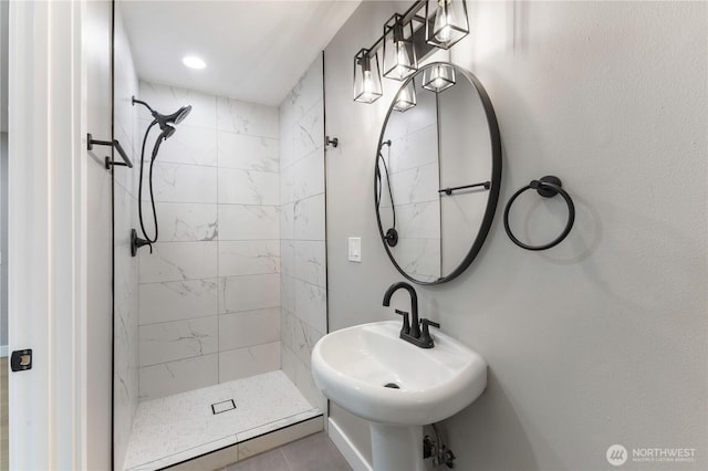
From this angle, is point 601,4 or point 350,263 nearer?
point 601,4

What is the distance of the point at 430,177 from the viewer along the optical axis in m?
1.14

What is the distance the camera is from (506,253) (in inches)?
34.9

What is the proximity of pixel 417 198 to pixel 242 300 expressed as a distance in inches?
75.6

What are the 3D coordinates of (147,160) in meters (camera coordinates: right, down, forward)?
(-1.53, -0.55, 2.20)

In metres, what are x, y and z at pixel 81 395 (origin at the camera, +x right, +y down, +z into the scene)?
(-0.82, 0.48, 0.89)

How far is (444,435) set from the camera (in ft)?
3.59

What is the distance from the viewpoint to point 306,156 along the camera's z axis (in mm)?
2178

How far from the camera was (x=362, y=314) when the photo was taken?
158cm

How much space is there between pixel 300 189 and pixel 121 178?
3.56 ft

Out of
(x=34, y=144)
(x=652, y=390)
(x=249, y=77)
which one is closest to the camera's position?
(x=652, y=390)

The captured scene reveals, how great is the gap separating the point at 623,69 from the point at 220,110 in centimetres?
257

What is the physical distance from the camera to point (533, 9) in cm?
80

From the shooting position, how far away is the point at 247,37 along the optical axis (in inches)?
69.1

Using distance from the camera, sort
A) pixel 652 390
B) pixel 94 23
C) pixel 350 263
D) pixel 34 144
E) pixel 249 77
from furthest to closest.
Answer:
pixel 249 77 > pixel 350 263 > pixel 94 23 > pixel 34 144 > pixel 652 390

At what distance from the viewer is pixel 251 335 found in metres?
2.56

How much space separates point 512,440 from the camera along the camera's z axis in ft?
2.85

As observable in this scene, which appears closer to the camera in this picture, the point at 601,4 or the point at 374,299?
the point at 601,4

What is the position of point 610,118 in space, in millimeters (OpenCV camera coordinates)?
(572, -261, 664)

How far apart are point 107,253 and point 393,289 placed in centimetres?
122

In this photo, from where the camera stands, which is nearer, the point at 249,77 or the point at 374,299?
the point at 374,299

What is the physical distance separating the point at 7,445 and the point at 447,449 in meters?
1.85

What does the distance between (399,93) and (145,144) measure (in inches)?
78.2
